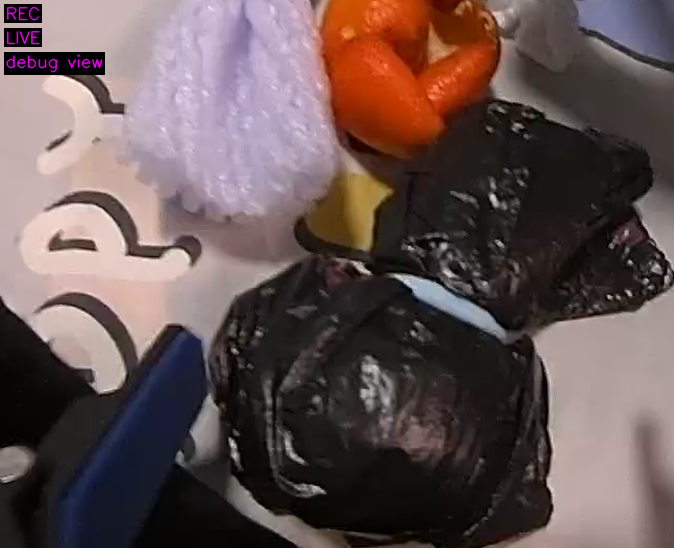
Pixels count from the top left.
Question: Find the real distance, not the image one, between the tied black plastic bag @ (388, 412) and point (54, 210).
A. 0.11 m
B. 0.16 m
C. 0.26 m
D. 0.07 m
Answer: A

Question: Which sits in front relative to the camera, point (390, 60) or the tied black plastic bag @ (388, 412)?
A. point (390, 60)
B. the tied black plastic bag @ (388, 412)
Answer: B

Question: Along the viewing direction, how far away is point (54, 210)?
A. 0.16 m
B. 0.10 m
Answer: A

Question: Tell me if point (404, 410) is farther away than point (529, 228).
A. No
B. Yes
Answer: A

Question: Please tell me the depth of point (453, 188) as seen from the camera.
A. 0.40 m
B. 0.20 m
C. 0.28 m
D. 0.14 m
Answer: D

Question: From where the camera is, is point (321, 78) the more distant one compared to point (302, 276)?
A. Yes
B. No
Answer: A

